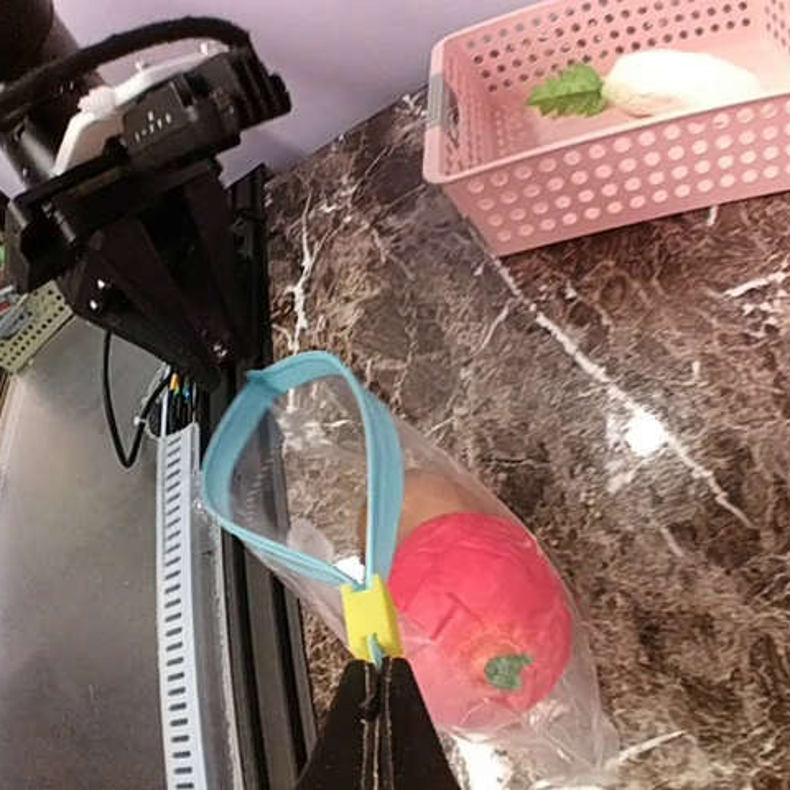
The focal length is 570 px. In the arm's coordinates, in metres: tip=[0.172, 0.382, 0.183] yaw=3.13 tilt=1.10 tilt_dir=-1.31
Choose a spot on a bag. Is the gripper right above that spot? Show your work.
Bag: at (481, 588)
Going straight down, the gripper lands at: (484, 693)
Offset right in the picture ≈ 0.004 m
Offset up in the picture ≈ 0.029 m
Picture right, in the arm's axes = (cos(yaw), sin(yaw)) = (cos(3.13), sin(3.13)) = (-1.000, 0.012)
Picture up, in the arm's axes = (-sin(yaw), cos(yaw)) = (-0.012, -1.000)
Move = offset right × picture right + offset up × picture up = 0.004 × (-1.000, 0.012) + 0.029 × (-0.012, -1.000) = (-0.004, -0.029) m
Goal = tip + move = (0.172, 0.382) + (-0.004, -0.029) = (0.168, 0.353) m
Distance to move = √((-0.004)² + (-0.029)²) = 0.029 m
Lined up (within 0.02 m)? 0.029 ≥ 0.02, so no
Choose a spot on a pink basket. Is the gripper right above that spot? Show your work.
Pink basket: at (535, 180)
Going straight down, the gripper lands at: (484, 693)
Offset right in the picture ≈ 0.045 m
Offset up in the picture ≈ 0.262 m
Picture right, in the arm's axes = (cos(yaw), sin(yaw)) = (cos(3.13), sin(3.13)) = (-1.000, 0.012)
Picture up, in the arm's axes = (-sin(yaw), cos(yaw)) = (-0.012, -1.000)
Move = offset right × picture right + offset up × picture up = 0.045 × (-1.000, 0.012) + 0.262 × (-0.012, -1.000) = (-0.048, -0.261) m
Goal = tip + move = (0.172, 0.382) + (-0.048, -0.261) = (0.124, 0.121) m
Distance to move = √((-0.048)² + (-0.261)²) = 0.265 m
Lined up (within 0.02 m)? 0.265 ≥ 0.02, so no
